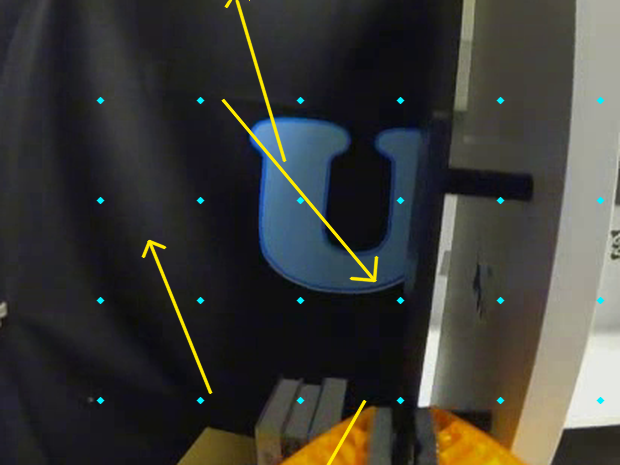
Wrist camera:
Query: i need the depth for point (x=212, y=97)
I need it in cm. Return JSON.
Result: {"estimate_cm": 46}
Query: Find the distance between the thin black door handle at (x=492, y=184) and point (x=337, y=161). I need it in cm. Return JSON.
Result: {"estimate_cm": 34}
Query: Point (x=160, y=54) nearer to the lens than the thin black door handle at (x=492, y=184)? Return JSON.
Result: {"estimate": false}
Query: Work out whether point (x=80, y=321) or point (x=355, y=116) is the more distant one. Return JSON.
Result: {"estimate": "point (x=80, y=321)"}
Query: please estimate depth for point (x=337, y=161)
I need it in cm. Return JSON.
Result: {"estimate_cm": 46}
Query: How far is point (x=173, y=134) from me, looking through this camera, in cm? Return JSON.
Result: {"estimate_cm": 48}
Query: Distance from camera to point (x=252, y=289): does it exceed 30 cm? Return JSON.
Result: {"estimate": true}
